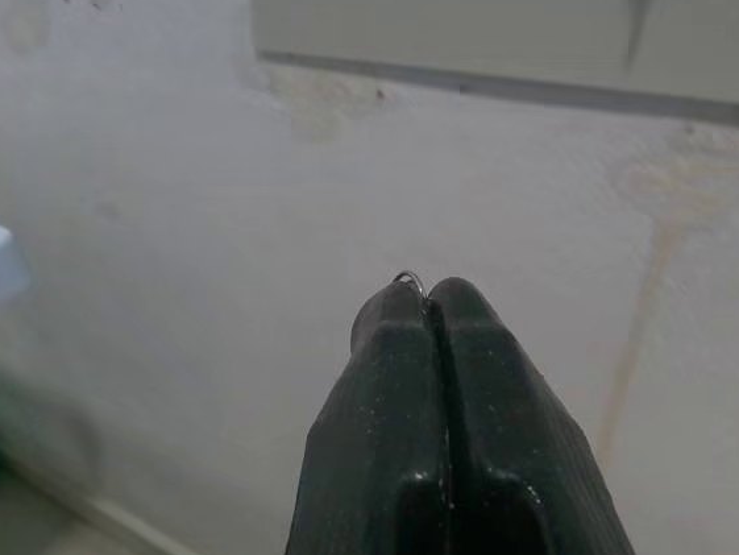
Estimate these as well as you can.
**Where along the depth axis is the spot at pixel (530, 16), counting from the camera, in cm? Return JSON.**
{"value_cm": 27.5}

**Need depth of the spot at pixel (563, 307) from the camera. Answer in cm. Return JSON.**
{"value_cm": 34.7}

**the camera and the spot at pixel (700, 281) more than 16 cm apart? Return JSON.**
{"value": true}

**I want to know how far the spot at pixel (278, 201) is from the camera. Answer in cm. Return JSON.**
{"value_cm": 43.1}

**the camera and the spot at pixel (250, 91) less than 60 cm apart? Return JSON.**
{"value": true}

